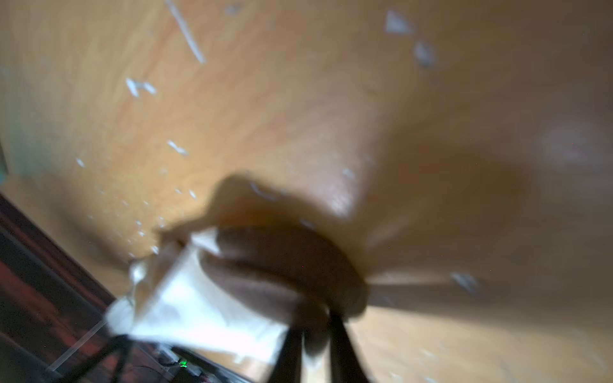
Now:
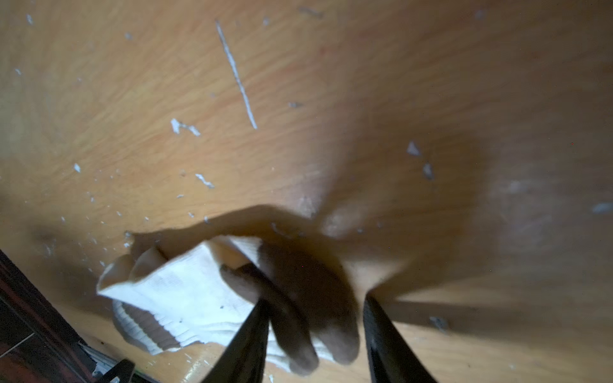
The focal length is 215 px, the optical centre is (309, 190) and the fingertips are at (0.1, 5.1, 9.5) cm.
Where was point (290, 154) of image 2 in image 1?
[247, 86]
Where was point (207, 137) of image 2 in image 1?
[162, 91]
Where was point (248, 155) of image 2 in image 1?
[205, 102]
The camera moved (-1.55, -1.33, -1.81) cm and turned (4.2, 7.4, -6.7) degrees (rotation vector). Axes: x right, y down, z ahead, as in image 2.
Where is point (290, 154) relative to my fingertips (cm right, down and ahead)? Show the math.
Match in image 1: (247, 86)
Lens distortion: small
Corrected for the turn = (247, 86) rotated by (-4.2, -7.4, 6.7) degrees = (230, 93)
Parallax in y = 93 - 154 = -61 px
Pixels from centre = 93 - 190 = -97 px
Depth = (focal length * move down - pixels from centre * move ahead) / parallax = (215 * (-1.33) - (-97) * (-1.81)) / (-61) = (-285.95 - 175.57) / (-61) = -461.52 / (-61) = 7.6 cm
Right of the camera = (x - centre x) * depth / focal length = (290 - 309) * 7.6 / 215 = -0.7 cm
Down from the camera = (y - centre y) * depth / focal length = (154 - 190) * 7.6 / 215 = -1.3 cm
From the fingertips = (right, down, depth) - fingertips = (-0.7, -1.3, 7.6) - (0.1, 5.1, 9.5) = (-0.8, -6.4, -1.9) cm
Between the fingers? no
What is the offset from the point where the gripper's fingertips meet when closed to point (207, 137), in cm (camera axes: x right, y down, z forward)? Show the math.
Match in image 1: (162, 91)
Lens distortion: small
Corrected for the turn = (162, 91) rotated by (-4.2, -7.4, 6.7) degrees = (137, 82)
Parallax in x = 137 - 207 = -70 px
Pixels from centre = 137 - 309 = -172 px
Depth = (focal length * move right - pixels from centre * move ahead) / parallax = (215 * (-1.55) - (-172) * (-1.81)) / (-70) = (-333.25 - 311.32) / (-70) = -644.57 / (-70) = 9.2 cm
Right of the camera: about -4.4 cm
Down from the camera: about -2.1 cm
From the fingertips = (right, down, depth) - fingertips = (-4.4, -2.1, 9.2) - (0.1, 5.1, 9.5) = (-4.5, -7.2, -0.3) cm
Between the fingers? no
